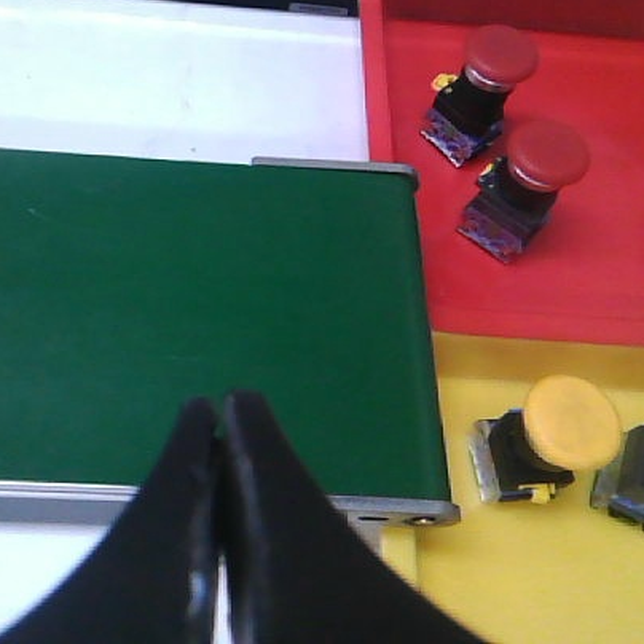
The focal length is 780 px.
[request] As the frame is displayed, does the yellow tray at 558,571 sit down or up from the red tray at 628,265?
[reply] down
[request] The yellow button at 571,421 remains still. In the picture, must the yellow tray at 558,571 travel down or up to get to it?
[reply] up
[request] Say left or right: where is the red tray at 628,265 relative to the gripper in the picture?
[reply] right
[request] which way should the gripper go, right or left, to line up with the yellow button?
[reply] right
